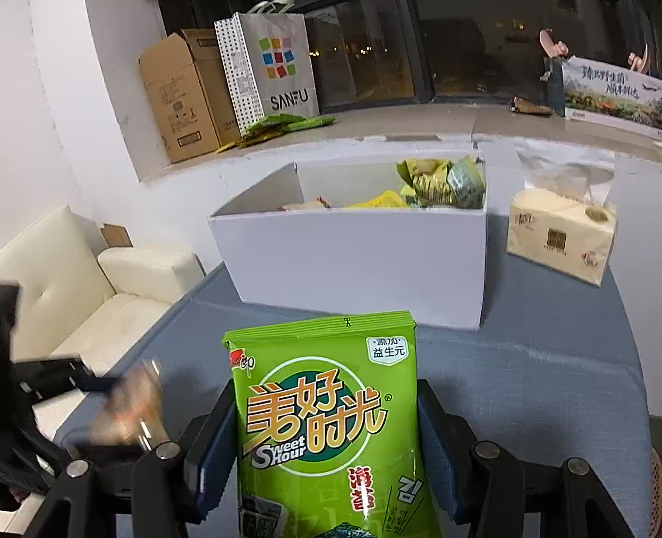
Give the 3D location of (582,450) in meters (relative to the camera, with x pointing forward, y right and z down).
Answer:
(0.151, 0.179, 0.120)

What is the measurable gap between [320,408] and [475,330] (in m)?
0.226

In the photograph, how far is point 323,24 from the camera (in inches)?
34.05

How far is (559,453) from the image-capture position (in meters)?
0.156

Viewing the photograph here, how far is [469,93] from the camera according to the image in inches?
32.11

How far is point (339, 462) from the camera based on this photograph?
84 millimetres

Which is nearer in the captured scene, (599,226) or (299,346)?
(299,346)

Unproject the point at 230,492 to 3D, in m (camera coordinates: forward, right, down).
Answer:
(0.187, -0.072, 0.158)

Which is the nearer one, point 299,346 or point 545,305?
point 299,346

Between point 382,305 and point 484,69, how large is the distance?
86.6 centimetres

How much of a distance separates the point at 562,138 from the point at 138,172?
3.394 feet

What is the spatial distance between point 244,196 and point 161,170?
673 millimetres

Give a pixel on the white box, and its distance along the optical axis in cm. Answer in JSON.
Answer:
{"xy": [358, 248], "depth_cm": 27.6}

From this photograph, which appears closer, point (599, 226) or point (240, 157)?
point (599, 226)

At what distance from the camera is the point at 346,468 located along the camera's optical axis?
8.3cm

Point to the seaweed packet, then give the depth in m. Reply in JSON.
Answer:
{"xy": [331, 455], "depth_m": 0.085}

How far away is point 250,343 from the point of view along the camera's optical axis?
100 millimetres

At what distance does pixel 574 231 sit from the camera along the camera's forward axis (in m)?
0.276

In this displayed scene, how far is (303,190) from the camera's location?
1.638 feet
